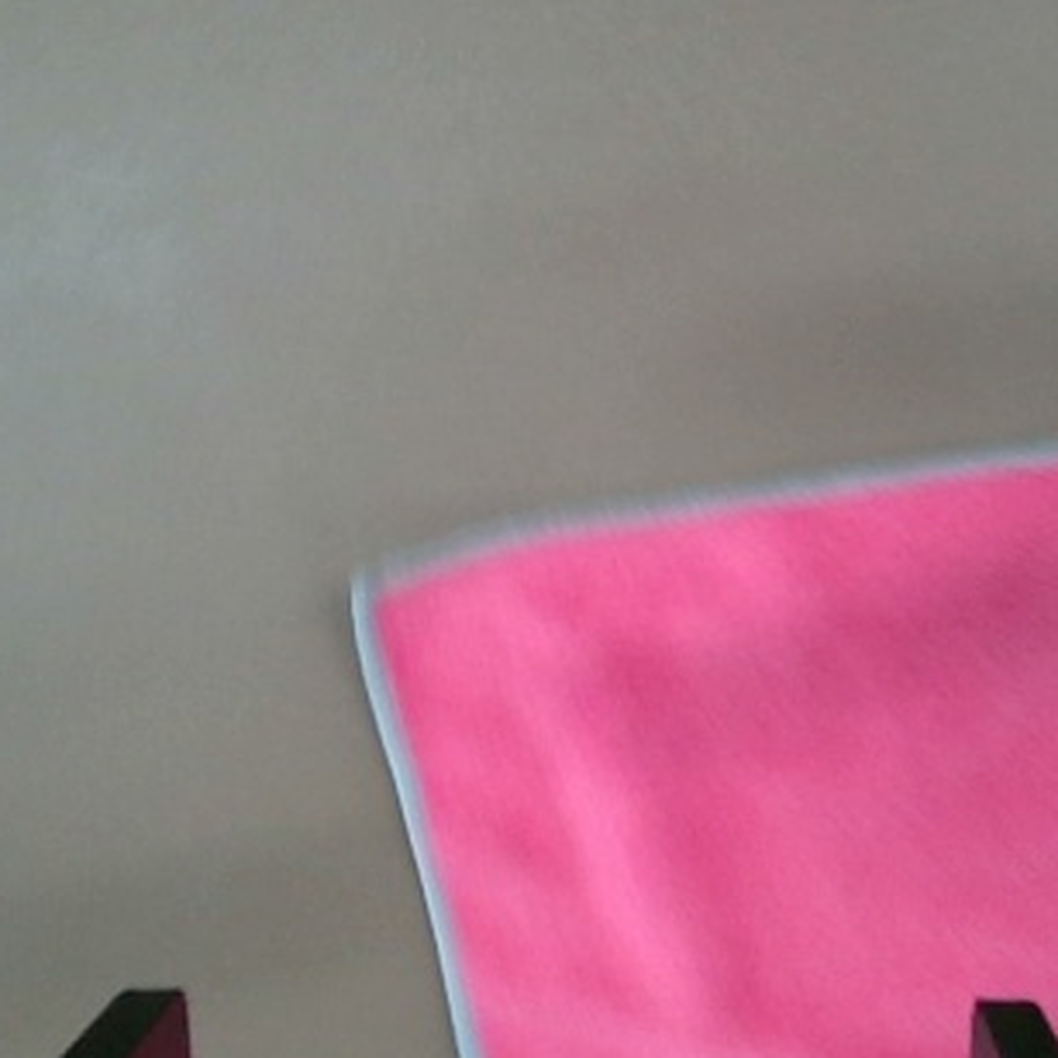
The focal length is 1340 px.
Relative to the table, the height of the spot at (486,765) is 0.000 m.
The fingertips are 0.181 m off the table.
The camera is 0.330 m above the table.
